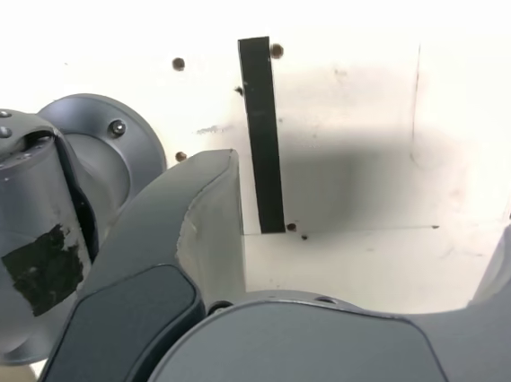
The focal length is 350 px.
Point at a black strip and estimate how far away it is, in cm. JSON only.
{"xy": [255, 64], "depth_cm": 22.6}
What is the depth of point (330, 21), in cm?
21.1
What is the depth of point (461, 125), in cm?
23.4
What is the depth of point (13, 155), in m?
0.15
